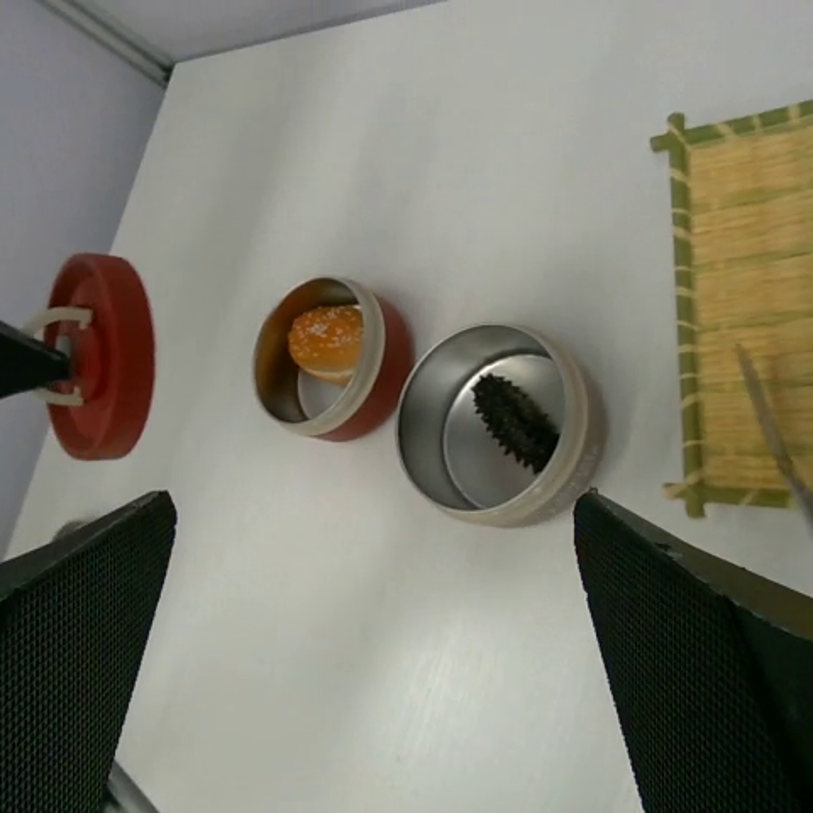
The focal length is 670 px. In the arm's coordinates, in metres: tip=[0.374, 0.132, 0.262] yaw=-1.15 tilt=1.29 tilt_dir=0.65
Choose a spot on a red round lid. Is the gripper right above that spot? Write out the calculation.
Red round lid: pixel (112, 346)
Going straight down, the gripper lands at: (667, 581)
Offset right in the picture: about -0.200 m
Offset up in the picture: about 0.109 m
Picture right, in the arm's axes = (cos(yaw), sin(yaw)) = (cos(-1.15), sin(-1.15)) = (0.408, -0.913)
Picture up, in the arm's axes = (-sin(yaw), cos(yaw)) = (0.913, 0.408)
Move = offset right * picture right + offset up * picture up = -0.200 * (0.408, -0.913) + 0.109 * (0.913, 0.408) = (0.018, 0.227) m
New position = tip + move = (0.374, 0.132) + (0.018, 0.227) = (0.392, 0.359) m
Distance to move = sqrt(0.018^2 + 0.227^2) = 0.228 m
Lined up (within 0.02 m)? 0.228 >= 0.02, so no
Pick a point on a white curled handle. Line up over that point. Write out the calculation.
White curled handle: pixel (56, 314)
Going straight down, the gripper lands at: (667, 581)
Offset right in the picture: about -0.243 m
Offset up in the picture: about 0.136 m
Picture right, in the arm's axes = (cos(yaw), sin(yaw)) = (cos(-1.15), sin(-1.15)) = (0.408, -0.913)
Picture up, in the arm's axes = (-sin(yaw), cos(yaw)) = (0.913, 0.408)
Move = offset right * picture right + offset up * picture up = -0.243 * (0.408, -0.913) + 0.136 * (0.913, 0.408) = (0.025, 0.277) m
New position = tip + move = (0.374, 0.132) + (0.025, 0.277) = (0.399, 0.409) m
Distance to move = sqrt(0.025^2 + 0.277^2) = 0.278 m
Already lined up (within 0.02 m)? 0.278 >= 0.02, so no
